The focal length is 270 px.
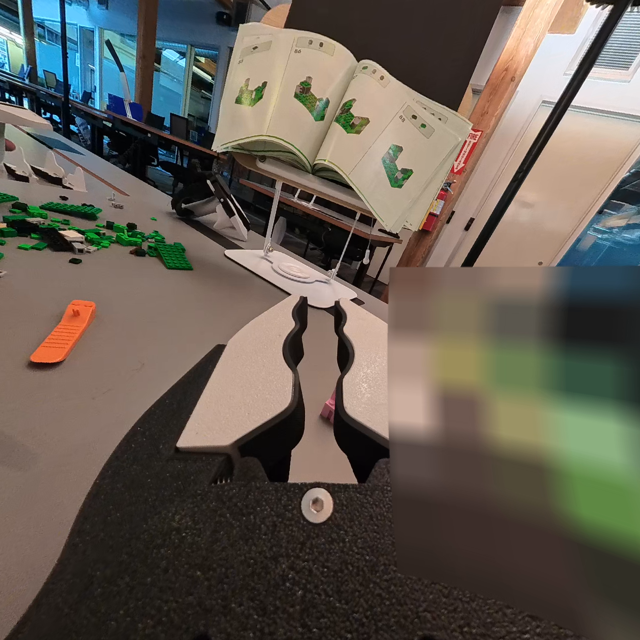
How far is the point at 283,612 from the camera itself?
0.038 m

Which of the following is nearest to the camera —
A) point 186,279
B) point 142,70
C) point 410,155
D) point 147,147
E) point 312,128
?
point 186,279

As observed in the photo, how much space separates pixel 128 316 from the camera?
24.5 cm

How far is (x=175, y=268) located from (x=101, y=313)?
139 millimetres

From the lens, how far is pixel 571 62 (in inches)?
100.00

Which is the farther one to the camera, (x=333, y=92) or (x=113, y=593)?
(x=333, y=92)

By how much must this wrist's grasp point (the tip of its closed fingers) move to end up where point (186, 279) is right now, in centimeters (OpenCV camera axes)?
(-17.2, -4.3, 20.4)

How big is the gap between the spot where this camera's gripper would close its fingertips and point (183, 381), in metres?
0.080

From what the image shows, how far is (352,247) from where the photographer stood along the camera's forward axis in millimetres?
2311

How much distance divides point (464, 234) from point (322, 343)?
360.8 centimetres

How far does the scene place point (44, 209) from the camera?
0.384 meters

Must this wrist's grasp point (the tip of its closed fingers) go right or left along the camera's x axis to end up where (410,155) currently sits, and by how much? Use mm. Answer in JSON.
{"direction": "right", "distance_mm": 135}

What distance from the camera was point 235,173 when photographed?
430.5cm

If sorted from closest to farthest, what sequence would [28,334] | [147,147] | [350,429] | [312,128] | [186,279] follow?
1. [350,429]
2. [28,334]
3. [186,279]
4. [312,128]
5. [147,147]

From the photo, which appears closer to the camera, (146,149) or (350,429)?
(350,429)

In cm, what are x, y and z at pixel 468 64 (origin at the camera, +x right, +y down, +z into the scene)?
(21.7, -37.3, 39.3)

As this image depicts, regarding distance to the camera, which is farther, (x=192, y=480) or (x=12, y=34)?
(x=12, y=34)

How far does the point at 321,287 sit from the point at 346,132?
23.5cm

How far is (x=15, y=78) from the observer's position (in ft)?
13.985

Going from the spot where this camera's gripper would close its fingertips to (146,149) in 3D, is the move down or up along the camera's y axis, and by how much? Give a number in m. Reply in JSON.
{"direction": "up", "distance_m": 2.225}

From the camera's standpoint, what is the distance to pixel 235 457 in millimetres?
62

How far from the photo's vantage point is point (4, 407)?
0.145m

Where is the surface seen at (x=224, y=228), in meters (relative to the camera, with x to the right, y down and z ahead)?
(-0.225, -0.215, 0.634)

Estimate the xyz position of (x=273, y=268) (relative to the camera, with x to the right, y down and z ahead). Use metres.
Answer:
(-0.083, -0.093, 0.486)

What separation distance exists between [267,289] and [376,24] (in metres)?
0.414

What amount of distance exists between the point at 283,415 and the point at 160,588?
3.6 cm

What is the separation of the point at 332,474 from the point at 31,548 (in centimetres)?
14.1
